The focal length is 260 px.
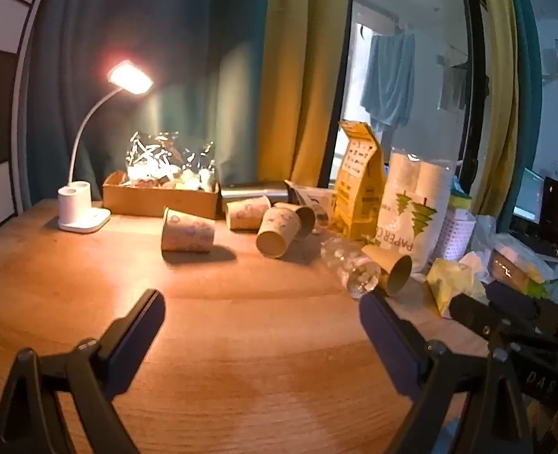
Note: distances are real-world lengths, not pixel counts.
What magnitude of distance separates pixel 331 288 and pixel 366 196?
10.10 inches

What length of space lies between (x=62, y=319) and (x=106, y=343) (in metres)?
0.233

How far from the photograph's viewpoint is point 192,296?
11.94 inches

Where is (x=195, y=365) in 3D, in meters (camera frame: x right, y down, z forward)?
(-0.077, 0.132, 0.207)

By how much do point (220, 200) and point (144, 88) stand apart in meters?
0.305

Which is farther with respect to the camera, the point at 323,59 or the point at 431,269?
the point at 323,59

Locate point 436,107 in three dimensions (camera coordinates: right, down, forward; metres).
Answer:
(1.352, -0.997, 1.687)

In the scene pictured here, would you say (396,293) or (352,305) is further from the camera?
(396,293)

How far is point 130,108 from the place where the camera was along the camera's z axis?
46.3 cm

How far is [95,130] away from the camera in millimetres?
446

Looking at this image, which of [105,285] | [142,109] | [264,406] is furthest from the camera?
[142,109]

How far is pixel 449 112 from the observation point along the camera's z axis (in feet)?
5.309

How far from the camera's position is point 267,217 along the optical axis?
0.460 m

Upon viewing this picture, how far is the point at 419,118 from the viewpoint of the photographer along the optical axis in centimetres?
174.8

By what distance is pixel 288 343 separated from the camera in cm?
25.9

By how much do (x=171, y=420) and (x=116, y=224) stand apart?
0.407 metres

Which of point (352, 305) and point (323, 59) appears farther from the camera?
point (323, 59)

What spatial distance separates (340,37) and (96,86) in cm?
58.7

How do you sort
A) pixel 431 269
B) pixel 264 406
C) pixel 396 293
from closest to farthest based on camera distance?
pixel 264 406
pixel 396 293
pixel 431 269

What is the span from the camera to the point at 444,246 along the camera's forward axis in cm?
45.3

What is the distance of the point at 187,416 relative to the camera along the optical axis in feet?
0.507

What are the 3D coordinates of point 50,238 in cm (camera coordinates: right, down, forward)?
(-41.0, 2.2, 32.2)

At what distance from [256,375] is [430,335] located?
0.246 meters
